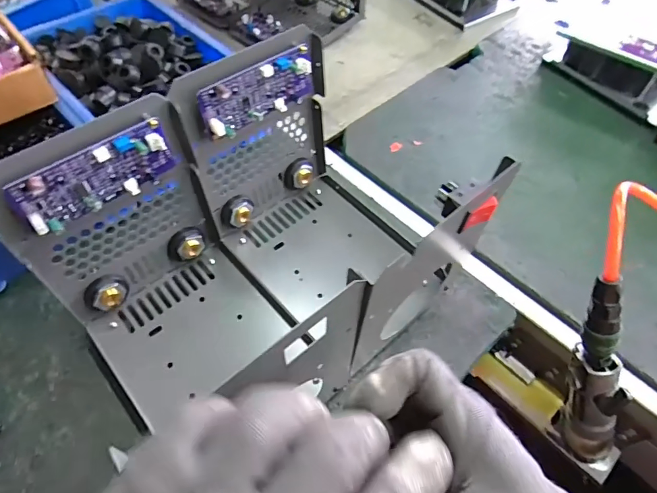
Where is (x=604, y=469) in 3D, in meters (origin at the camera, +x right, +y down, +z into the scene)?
(0.281, 0.227, 0.446)

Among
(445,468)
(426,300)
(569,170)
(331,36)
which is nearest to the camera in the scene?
(445,468)

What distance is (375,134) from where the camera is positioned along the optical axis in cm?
59.6

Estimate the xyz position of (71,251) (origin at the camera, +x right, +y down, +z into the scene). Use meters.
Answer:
(-0.213, 0.004, 0.362)

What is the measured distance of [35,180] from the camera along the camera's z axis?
28.8 centimetres

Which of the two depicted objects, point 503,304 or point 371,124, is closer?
point 503,304

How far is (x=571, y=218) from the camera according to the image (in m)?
0.52

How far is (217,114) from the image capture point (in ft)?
1.20

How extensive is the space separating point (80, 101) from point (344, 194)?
31.7 centimetres

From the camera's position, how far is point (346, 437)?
0.14 m

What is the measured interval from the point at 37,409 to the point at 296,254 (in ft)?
0.90

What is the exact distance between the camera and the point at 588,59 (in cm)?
64.8

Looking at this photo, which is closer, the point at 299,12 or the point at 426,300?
the point at 426,300

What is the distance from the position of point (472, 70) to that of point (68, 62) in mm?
559

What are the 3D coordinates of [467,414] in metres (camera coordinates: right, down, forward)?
(0.063, 0.076, 0.198)

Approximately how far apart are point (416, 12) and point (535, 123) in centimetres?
32.4

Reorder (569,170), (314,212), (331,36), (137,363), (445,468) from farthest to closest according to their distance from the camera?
1. (331,36)
2. (569,170)
3. (314,212)
4. (137,363)
5. (445,468)

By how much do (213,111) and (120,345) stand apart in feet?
0.76

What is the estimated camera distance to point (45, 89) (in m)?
0.48

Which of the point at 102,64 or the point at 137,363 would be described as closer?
the point at 137,363

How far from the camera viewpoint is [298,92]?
409mm

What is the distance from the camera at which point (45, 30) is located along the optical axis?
0.57 meters

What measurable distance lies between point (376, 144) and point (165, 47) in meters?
0.29
